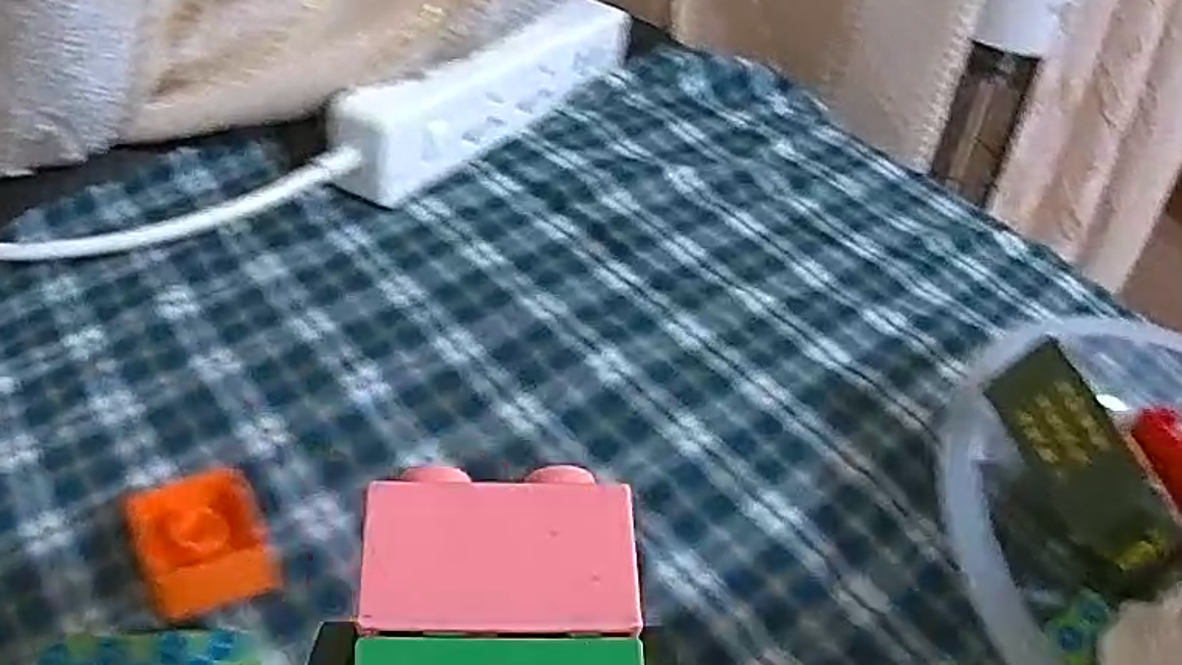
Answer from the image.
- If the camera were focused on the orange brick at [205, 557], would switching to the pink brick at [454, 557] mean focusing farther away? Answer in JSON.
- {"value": "no"}
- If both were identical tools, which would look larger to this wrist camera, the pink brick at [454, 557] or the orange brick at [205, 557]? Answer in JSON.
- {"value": "the pink brick"}
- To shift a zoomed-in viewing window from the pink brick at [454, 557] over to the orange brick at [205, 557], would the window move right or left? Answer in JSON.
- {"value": "left"}
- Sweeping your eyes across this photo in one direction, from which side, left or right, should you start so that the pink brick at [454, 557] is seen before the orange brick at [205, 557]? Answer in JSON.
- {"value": "right"}
